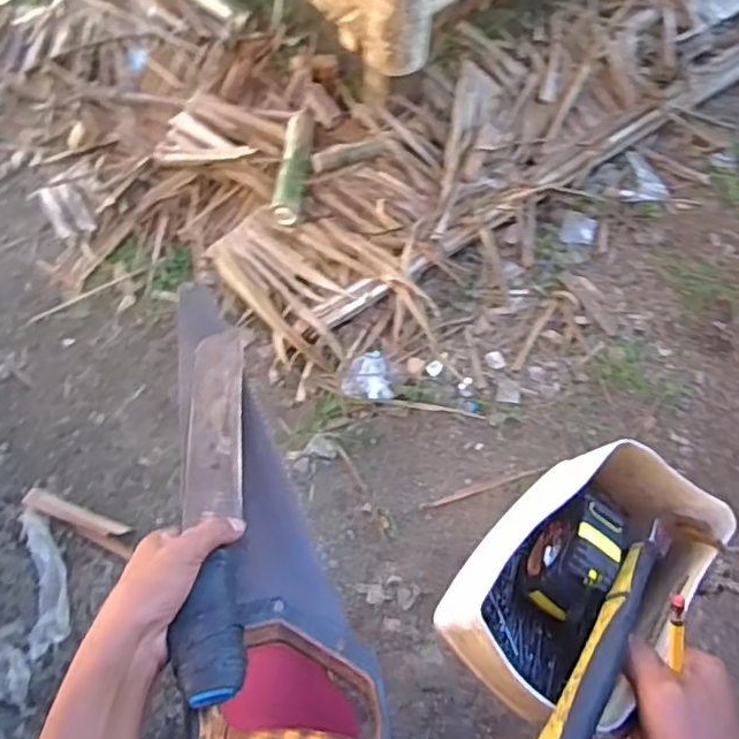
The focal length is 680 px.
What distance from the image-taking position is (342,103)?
77.41 inches

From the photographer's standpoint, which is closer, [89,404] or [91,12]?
[89,404]

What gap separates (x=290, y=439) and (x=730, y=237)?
1.313m

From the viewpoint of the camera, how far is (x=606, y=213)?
1.863m

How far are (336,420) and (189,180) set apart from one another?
79.8cm

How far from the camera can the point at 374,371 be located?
5.384 feet

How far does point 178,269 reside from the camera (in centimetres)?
178.5

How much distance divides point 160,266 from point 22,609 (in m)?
0.848

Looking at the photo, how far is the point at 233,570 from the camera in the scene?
537 mm

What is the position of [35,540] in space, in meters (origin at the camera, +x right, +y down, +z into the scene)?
(-0.721, 0.369, 1.520)

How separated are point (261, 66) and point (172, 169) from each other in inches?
17.36

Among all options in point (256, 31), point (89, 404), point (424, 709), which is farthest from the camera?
point (256, 31)

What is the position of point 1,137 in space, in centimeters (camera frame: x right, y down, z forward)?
(-101.6, -64.4, 193.3)

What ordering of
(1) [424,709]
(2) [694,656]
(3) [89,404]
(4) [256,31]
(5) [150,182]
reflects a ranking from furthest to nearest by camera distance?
(4) [256,31] → (5) [150,182] → (3) [89,404] → (1) [424,709] → (2) [694,656]

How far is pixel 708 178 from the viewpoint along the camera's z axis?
6.307 ft

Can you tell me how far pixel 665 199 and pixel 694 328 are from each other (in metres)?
0.409

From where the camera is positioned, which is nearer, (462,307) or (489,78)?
(462,307)

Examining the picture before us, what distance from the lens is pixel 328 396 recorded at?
161.6 centimetres

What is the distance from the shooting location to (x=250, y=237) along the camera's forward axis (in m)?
1.796

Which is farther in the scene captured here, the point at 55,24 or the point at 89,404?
the point at 55,24

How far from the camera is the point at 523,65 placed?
2019 mm

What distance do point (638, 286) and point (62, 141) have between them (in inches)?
63.71

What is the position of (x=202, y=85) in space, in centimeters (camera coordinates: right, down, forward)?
(-47.9, -81.6, 197.4)
